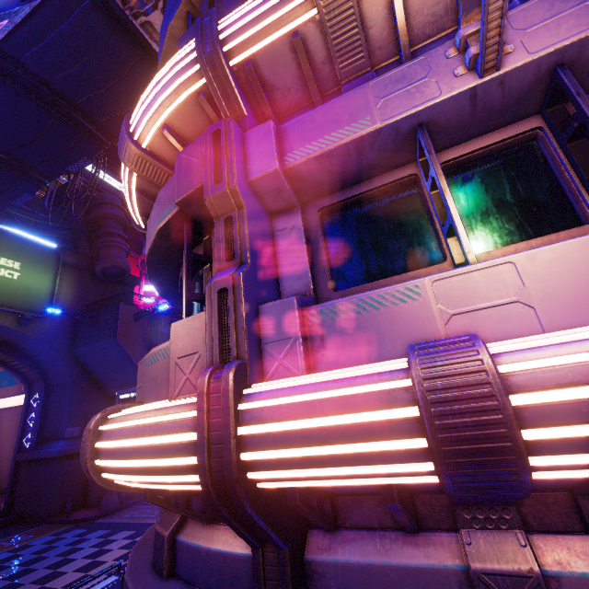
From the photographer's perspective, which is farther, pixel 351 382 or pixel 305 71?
pixel 305 71

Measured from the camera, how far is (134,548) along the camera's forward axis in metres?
3.99

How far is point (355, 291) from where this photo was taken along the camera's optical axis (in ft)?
10.4

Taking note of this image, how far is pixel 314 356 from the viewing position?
8.49 ft

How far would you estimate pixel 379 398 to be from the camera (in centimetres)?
178

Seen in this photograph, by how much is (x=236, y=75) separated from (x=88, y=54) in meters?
9.19

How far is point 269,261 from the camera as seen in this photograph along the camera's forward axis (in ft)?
10.9

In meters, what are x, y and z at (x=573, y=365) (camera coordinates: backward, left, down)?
(-1.47, -1.39, 0.36)

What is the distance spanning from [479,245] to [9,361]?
30.8 meters

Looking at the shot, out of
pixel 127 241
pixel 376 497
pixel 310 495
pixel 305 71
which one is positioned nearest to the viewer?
pixel 310 495

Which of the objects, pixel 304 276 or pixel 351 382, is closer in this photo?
pixel 351 382

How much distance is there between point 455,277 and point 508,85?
1972 mm

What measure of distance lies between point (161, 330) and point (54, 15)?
1886cm

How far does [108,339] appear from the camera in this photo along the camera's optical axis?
21188 millimetres

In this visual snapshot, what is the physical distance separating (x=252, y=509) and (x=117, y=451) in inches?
59.8

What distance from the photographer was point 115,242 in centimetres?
2525

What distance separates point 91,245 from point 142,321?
27.8 ft

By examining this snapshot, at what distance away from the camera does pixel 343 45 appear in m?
3.58

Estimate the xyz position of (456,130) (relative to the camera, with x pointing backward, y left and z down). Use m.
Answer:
(-3.03, -1.66, -1.69)

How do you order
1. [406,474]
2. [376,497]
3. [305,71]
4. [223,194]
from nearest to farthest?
[406,474] < [376,497] < [223,194] < [305,71]

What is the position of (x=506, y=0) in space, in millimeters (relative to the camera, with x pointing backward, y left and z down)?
(-2246, -1618, -2243)

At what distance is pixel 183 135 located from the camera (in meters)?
4.55

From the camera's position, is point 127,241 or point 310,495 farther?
point 127,241
